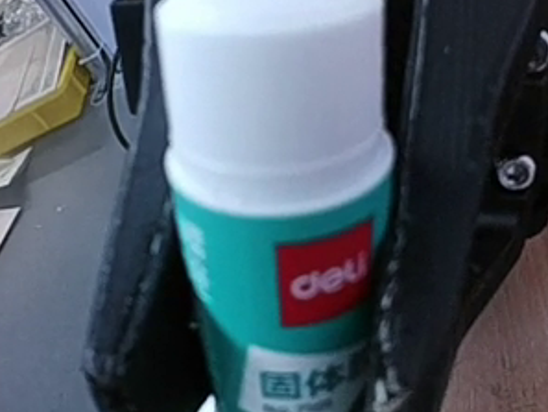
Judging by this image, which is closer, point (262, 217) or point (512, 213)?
point (262, 217)

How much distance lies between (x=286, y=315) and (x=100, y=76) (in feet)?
2.865

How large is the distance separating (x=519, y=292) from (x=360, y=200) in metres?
0.386

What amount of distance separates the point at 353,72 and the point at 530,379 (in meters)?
0.366

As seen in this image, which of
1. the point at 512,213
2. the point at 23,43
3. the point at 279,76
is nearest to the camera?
the point at 279,76

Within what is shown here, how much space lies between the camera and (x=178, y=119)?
0.157 feet

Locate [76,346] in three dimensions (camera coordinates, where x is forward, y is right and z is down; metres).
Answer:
(0.555, -0.183, 0.132)

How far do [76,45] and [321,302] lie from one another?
2.847ft

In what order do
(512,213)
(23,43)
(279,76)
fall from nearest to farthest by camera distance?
(279,76), (512,213), (23,43)

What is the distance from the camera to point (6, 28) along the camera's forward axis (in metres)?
1.126

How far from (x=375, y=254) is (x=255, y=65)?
2.0cm

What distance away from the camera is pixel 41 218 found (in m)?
0.720

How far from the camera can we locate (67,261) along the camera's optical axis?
2.112ft

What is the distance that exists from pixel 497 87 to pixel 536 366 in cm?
34.7

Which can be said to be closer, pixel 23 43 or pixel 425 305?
pixel 425 305

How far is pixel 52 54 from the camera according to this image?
0.858 metres

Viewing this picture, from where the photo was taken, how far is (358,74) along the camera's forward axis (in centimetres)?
4.4

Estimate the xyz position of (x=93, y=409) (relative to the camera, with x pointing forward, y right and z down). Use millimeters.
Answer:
(498, -153, 173)

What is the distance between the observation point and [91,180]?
0.721 m

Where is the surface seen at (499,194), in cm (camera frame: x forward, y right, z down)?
(9.6, 3.6, -0.1)

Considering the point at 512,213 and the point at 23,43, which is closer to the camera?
the point at 512,213

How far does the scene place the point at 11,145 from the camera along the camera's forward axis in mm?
846

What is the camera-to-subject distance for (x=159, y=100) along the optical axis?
66 mm
